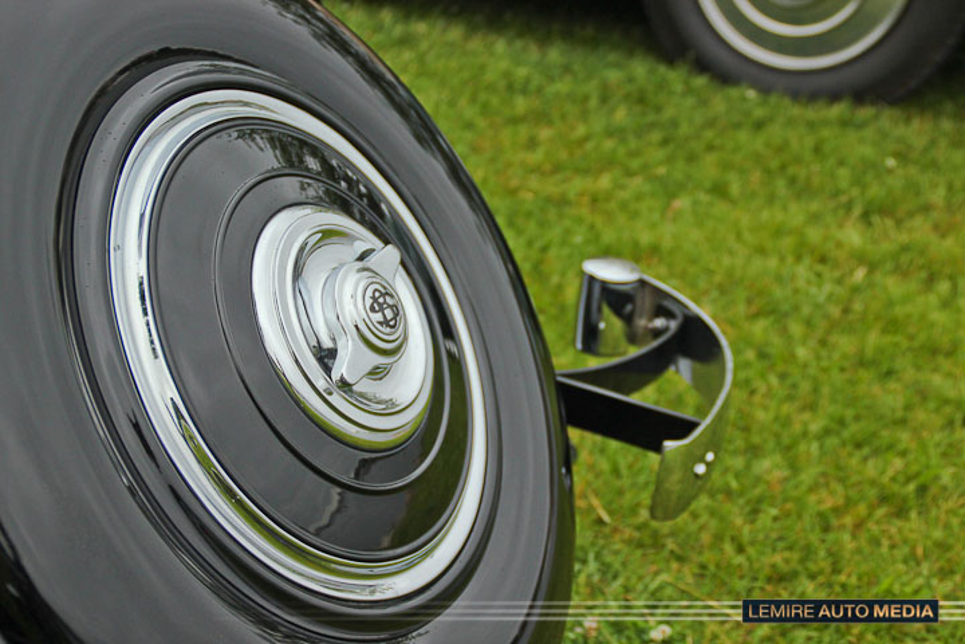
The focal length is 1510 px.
Estimate the true distance between the wheel center cap at (343,326) and the chrome wheel cover at (337,420). Reply in plain English.
The chrome wheel cover at (337,420) lies at a distance from the wheel center cap at (343,326) of about 8cm.
Work out how far the wheel center cap at (343,326) is from the camera's viewpoint. Reply in plain English.
The wheel center cap at (343,326) appears at a camera distance of 129cm.
What would the chrome wheel cover at (337,420) measure tip to tip? Reply in plain English.
At full length, the chrome wheel cover at (337,420) measures close to 43cm.
What is the maximum extent of the wheel center cap at (343,326)? Reply in plain English.
The longest measurement of the wheel center cap at (343,326) is around 22cm.
